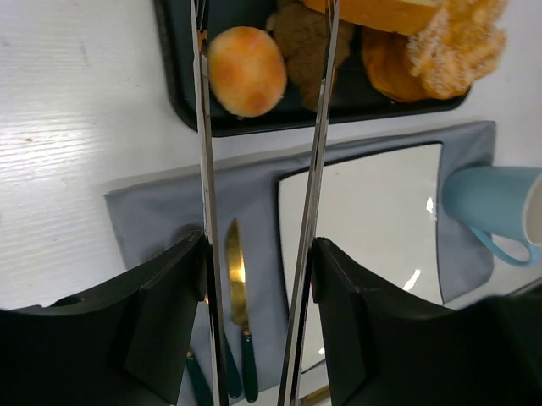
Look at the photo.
Input: depth check: the point at <400, 281> vs the point at <219, 101>, which is farther
Output: the point at <400, 281>
Input: depth from camera for the point at <235, 379>
Give it in cm.
Output: ~33.2 cm
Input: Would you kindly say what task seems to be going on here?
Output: The gripper seems to be reaching for the bread-like items in the black tray, perhaps to serve a meal.
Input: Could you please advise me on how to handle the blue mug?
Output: Please grip it gently by its handle or sides and keep it steady so it doesn't drop.
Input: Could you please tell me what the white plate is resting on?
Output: A grey placemat
Input: What's the range from the camera to the small round orange roll at <247, 69>? Give it in cm.
Output: ~24.9 cm
